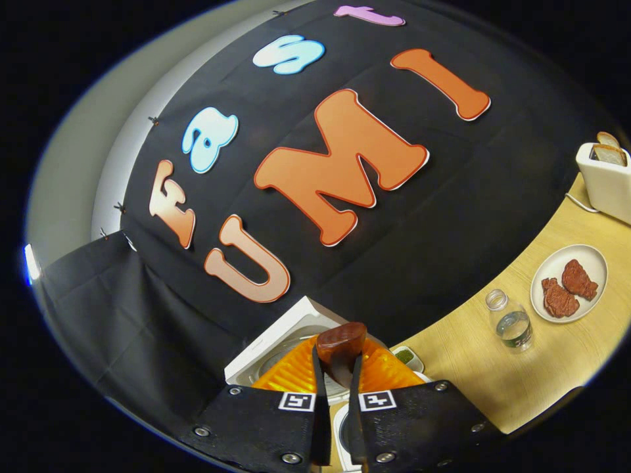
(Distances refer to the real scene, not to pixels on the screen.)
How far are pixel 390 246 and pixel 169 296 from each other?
3.225 ft

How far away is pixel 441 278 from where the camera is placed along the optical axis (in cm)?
51.0

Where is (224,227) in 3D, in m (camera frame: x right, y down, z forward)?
(-0.291, -0.033, 0.629)

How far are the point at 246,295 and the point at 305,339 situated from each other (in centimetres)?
54.7

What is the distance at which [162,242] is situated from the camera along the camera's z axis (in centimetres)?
77.1

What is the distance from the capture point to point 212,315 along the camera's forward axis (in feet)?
2.695

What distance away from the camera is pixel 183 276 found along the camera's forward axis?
2.609 feet

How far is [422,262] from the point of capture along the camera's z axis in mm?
509

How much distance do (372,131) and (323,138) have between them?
119 mm

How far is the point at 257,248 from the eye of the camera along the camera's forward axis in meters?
0.622

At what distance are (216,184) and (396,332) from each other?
80.4 cm

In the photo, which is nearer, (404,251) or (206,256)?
(404,251)

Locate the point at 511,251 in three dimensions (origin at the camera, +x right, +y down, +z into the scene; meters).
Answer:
(0.579, 0.048, 0.423)

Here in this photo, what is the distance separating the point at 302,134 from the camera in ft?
1.561

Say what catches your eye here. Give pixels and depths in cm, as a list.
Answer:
- wooden spoon (340, 351): 9.7 cm

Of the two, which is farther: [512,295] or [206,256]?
[206,256]

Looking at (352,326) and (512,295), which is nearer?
(352,326)

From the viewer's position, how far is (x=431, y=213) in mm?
463
